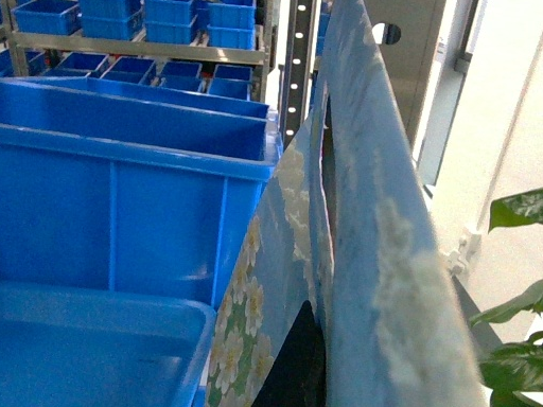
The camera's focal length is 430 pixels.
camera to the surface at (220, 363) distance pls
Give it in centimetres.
16.9cm
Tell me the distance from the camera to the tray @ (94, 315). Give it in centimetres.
38.6cm
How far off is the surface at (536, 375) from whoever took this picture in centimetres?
83.3cm
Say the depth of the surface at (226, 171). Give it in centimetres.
36.2cm
